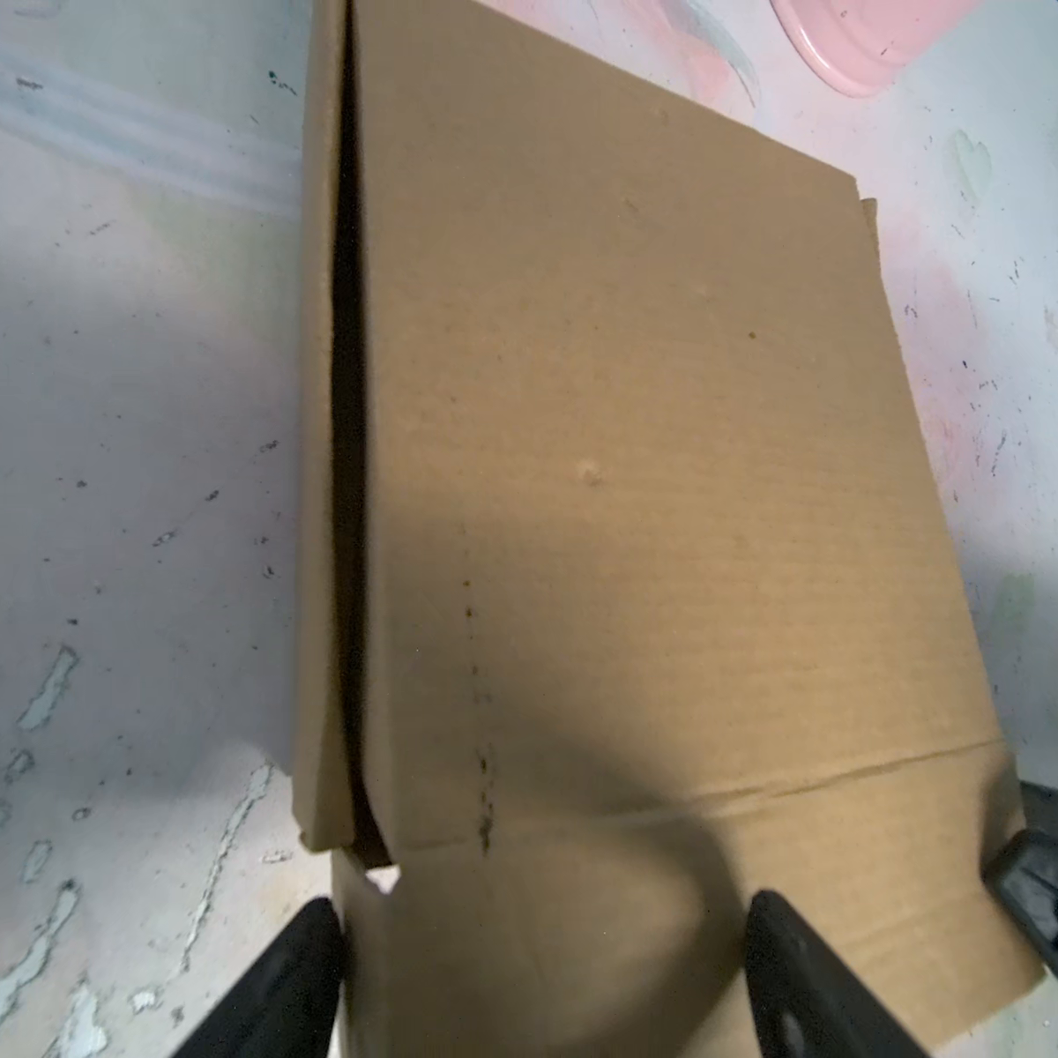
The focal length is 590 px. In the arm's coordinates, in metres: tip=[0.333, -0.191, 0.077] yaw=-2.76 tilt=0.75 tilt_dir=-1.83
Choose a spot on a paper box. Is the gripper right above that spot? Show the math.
Paper box: at (632, 459)
Spot straight below the gripper: (535, 923)
Gap right in the image ≈ 0.021 m
Gap up in the image ≈ 0.074 m
Image right, in the arm's axes = (cos(yaw), sin(yaw)) = (cos(-2.76), sin(-2.76)) = (-0.928, -0.372)
Image up, in the arm's axes = (-sin(yaw), cos(yaw)) = (0.372, -0.928)
Move = gap right * image right + gap up * image up = 0.021 * (-0.928, -0.372) + 0.074 * (0.372, -0.928) = (0.008, -0.076) m
Goal = tip + move = (0.333, -0.191) + (0.008, -0.076) = (0.341, -0.267) m
Distance to move = sqrt(0.008^2 + (-0.076)^2) = 0.076 m
Lined up (within 0.02 m)? 0.076 >= 0.02, so no
